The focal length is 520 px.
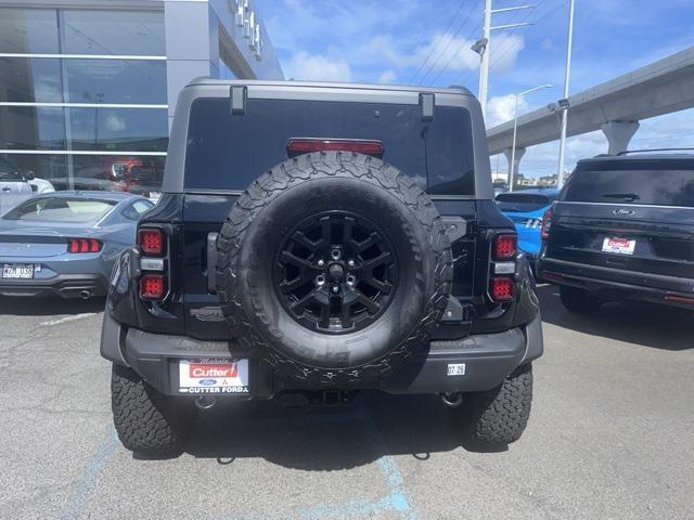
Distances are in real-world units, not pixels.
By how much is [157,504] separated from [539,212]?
7.15 metres

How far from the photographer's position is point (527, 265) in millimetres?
2953

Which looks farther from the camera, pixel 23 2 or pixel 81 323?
pixel 23 2

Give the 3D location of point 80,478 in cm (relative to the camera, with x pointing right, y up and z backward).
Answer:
(-144, -118, -280)

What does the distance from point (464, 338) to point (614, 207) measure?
3.61 metres

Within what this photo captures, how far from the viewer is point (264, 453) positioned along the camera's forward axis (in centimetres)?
310

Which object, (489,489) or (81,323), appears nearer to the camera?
(489,489)

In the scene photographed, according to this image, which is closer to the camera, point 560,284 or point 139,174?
point 560,284

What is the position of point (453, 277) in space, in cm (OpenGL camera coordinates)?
(55, -9, -269)

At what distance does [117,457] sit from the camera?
3.02 metres

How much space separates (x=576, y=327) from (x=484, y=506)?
13.5 feet

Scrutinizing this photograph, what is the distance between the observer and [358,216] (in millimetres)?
2301

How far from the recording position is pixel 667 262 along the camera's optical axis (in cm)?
501

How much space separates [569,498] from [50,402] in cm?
346

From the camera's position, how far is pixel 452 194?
2.81 meters

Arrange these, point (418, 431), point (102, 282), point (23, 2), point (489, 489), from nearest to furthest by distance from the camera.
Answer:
point (489, 489), point (418, 431), point (102, 282), point (23, 2)

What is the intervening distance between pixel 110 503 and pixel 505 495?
203 cm

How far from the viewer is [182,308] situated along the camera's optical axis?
256cm

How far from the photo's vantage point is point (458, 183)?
9.29ft

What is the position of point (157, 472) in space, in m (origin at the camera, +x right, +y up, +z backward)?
(-1.05, -1.18, -2.87)

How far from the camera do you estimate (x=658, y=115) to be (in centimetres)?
3316

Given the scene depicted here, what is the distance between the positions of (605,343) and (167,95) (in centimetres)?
1350

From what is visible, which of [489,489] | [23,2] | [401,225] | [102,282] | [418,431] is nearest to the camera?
[401,225]
